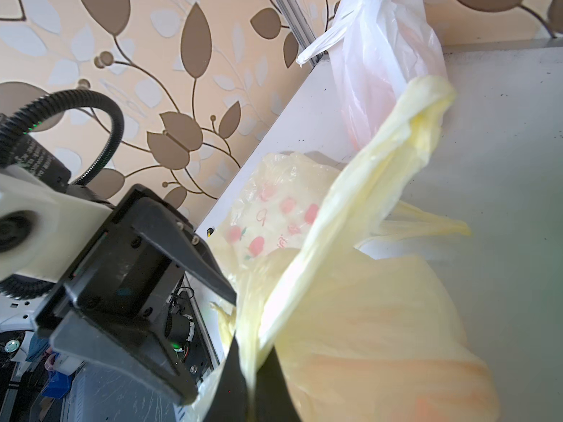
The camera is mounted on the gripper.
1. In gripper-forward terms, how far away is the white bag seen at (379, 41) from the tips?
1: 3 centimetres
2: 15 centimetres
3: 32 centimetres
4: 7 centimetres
3
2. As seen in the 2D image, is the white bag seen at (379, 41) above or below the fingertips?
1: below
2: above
2
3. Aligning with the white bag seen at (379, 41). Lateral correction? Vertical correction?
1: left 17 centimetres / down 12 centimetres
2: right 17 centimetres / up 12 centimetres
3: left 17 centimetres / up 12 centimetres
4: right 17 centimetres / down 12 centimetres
2
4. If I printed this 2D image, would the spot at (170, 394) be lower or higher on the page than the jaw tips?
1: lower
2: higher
1
